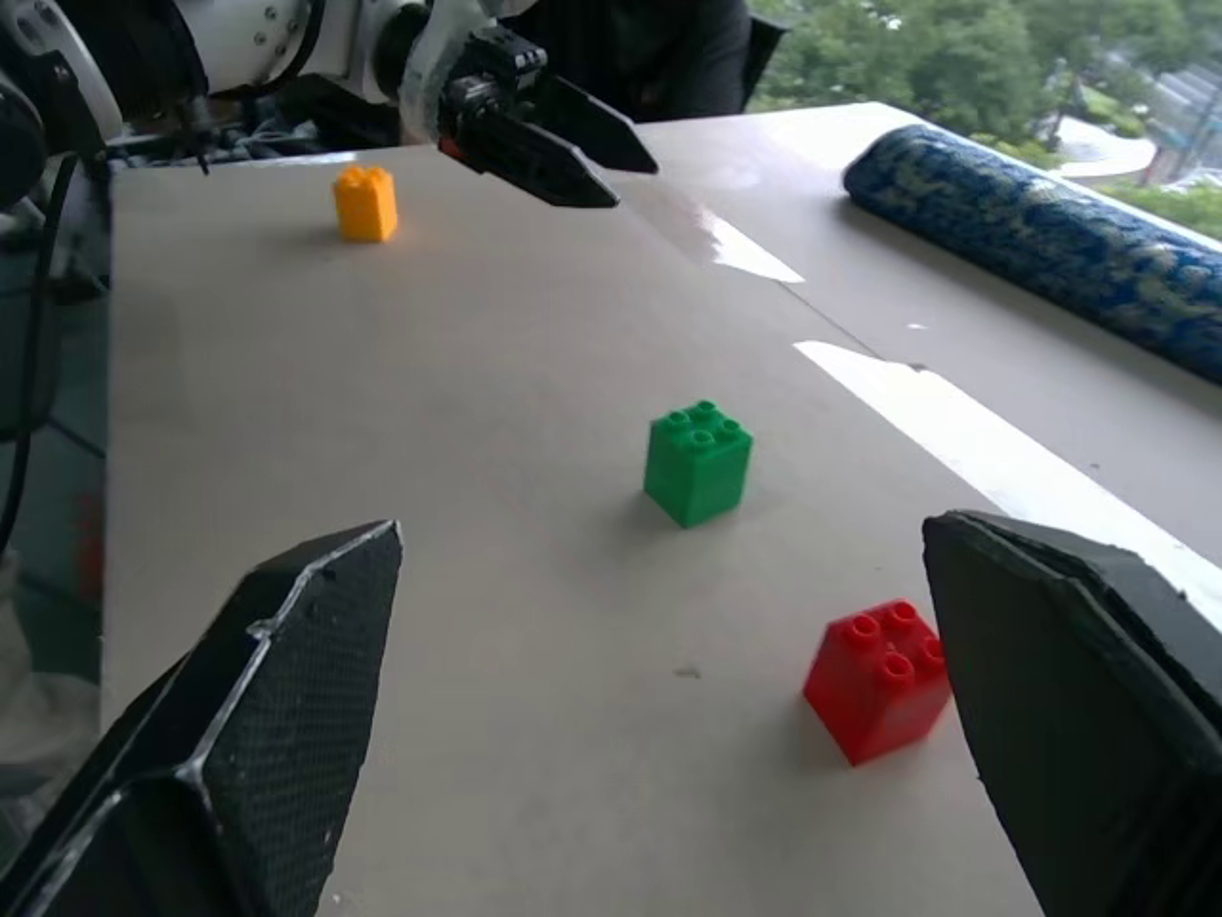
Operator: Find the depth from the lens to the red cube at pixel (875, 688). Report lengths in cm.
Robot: 20.9 cm.
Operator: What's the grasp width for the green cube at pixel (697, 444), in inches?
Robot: 1.5 in.
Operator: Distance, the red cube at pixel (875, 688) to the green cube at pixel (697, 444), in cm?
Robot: 10.8 cm.
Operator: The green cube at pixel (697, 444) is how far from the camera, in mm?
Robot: 280 mm.
